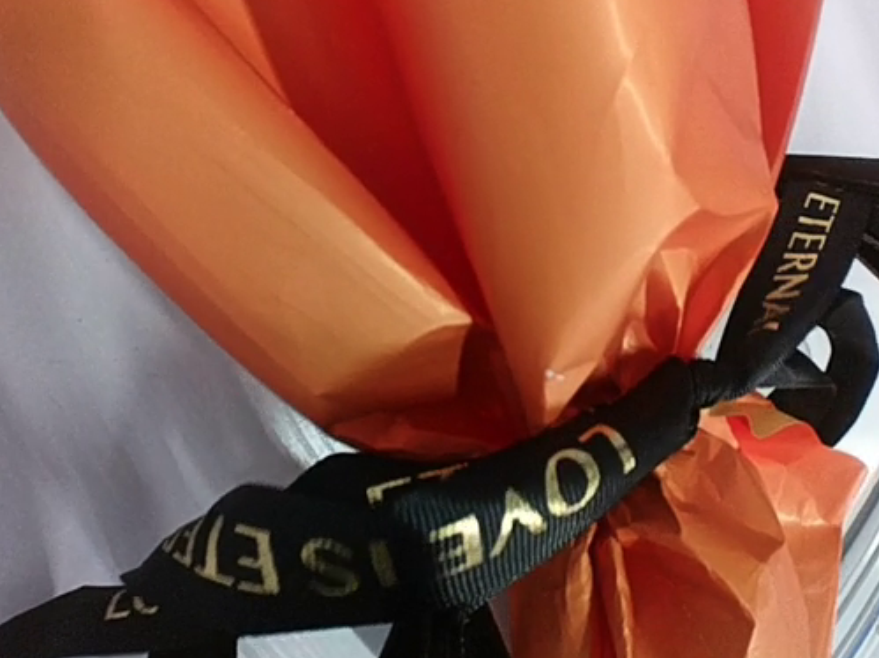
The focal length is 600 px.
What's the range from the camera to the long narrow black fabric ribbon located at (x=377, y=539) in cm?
6.0 cm
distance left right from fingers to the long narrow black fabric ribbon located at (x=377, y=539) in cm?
Left: 0.8 cm
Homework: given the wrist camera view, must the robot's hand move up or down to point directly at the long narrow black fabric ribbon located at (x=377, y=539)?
Up
